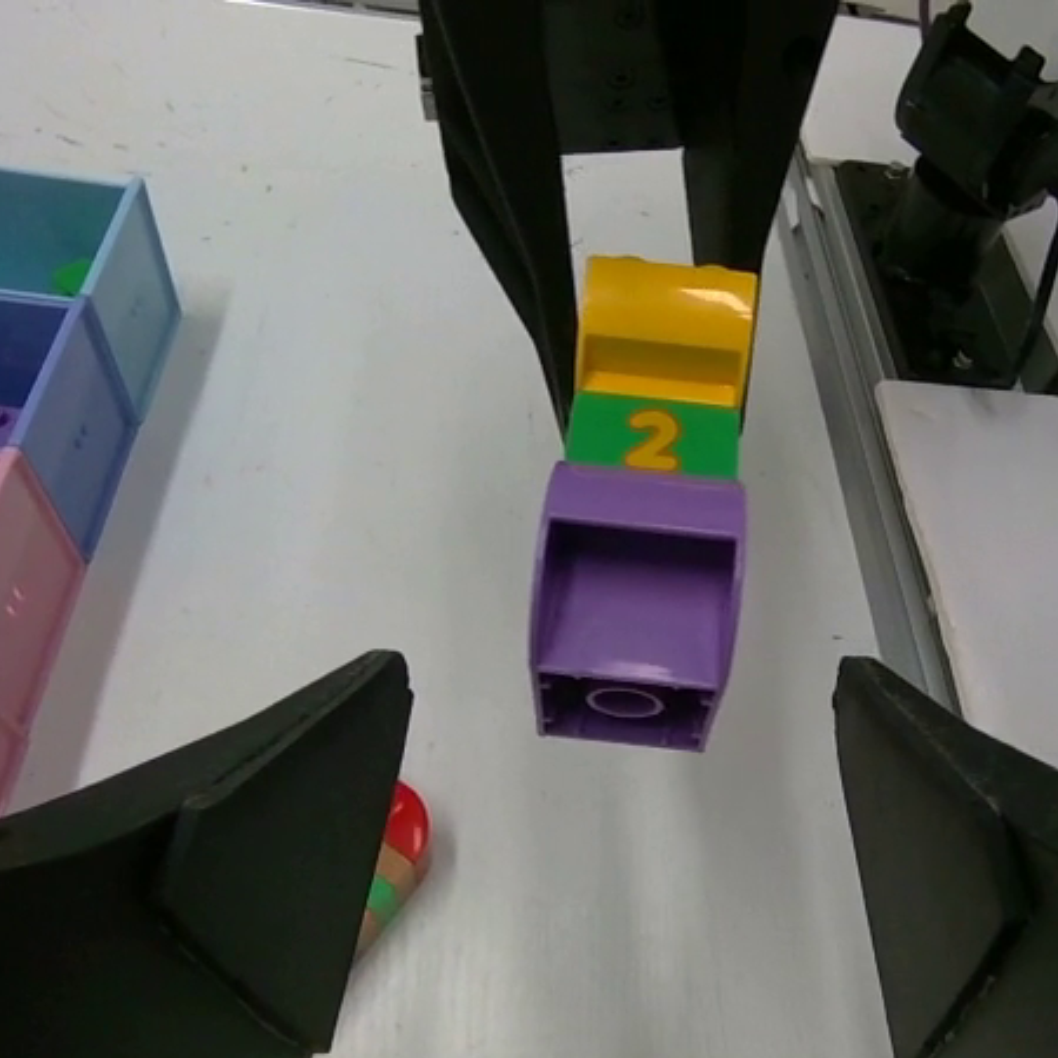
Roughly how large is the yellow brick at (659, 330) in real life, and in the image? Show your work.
Physical span: about 3.2 cm
Endpoints: (582, 322), (751, 340)
Span in the image = sqrt((751 - 582)^2 + (340 - 322)^2) = 170 px
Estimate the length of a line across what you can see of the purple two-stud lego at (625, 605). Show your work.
Physical span: about 3.2 cm
Endpoints: (534, 596), (738, 618)
Span in the image = sqrt((738 - 534)^2 + (618 - 596)^2) = 205 px
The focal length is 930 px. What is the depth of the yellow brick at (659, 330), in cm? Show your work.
Distance from the camera = focal length * physical span / span in the image = 930 * 3.2 / 170 = 17.5 cm
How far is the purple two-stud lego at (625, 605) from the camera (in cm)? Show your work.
Distance from the camera = focal length * physical span / span in the image = 930 * 3.2 / 205 = 14.5 cm
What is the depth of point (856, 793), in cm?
13.4
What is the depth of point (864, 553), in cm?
45.1
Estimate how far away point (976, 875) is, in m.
0.084
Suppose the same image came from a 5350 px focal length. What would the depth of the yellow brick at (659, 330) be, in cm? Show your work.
Distance from the camera = focal length * physical span / span in the image = 5350 * 3.2 / 170 = 100.7 cm
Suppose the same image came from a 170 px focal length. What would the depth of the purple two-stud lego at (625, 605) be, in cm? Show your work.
Distance from the camera = focal length * physical span / span in the image = 170 * 3.2 / 205 = 2.7 cm
